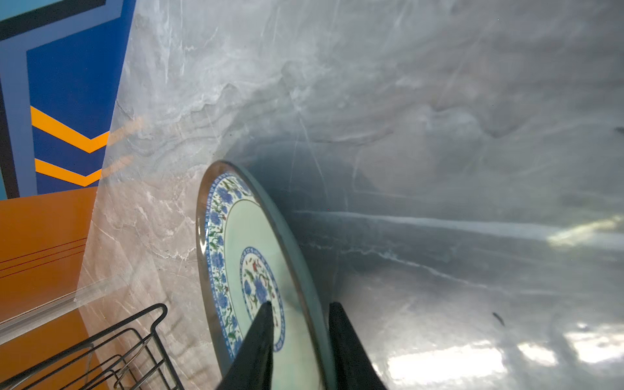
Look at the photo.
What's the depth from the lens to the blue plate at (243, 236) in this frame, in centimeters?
13.2 cm
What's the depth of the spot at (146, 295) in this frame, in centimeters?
28.8 cm
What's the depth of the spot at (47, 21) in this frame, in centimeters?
17.6 cm
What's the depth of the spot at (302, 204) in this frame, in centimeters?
11.8 cm
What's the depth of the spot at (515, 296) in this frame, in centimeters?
7.5 cm
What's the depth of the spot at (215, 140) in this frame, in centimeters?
14.9 cm
